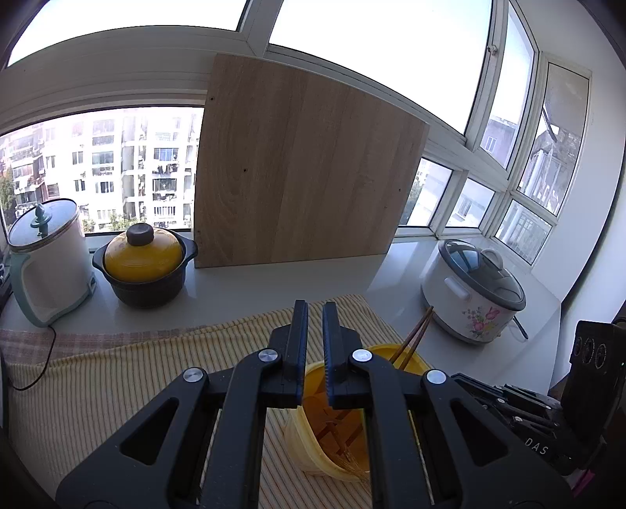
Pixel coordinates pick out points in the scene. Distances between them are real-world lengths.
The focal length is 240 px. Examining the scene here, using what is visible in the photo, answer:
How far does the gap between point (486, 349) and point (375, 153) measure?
557 mm

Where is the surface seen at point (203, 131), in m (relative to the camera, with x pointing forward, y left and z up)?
(0.337, 0.183, 0.192)

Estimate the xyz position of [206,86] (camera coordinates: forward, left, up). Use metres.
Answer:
(0.314, 0.181, 0.273)

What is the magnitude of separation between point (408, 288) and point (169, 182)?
0.63 metres

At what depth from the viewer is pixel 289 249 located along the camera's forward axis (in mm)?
548

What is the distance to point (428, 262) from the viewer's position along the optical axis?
762 millimetres

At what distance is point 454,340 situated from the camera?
0.46 meters

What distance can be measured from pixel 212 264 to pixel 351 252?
36.5cm

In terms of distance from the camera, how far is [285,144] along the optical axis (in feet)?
1.37

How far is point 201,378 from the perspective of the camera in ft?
0.21

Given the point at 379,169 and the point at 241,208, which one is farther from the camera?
the point at 379,169

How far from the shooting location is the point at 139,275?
0.960 ft

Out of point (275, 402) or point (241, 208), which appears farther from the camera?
point (241, 208)

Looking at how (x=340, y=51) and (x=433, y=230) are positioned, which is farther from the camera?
(x=433, y=230)

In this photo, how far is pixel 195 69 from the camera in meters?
0.29

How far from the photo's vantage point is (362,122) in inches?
18.19

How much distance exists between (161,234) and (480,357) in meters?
0.71

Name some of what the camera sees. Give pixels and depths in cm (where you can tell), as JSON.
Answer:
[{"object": "flowered rice cooker", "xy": [473, 289], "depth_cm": 39.1}, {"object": "white kettle", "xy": [47, 258]}, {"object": "yellow lid", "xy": [145, 262], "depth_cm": 30.5}, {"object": "wooden board", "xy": [304, 168], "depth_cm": 46.1}]
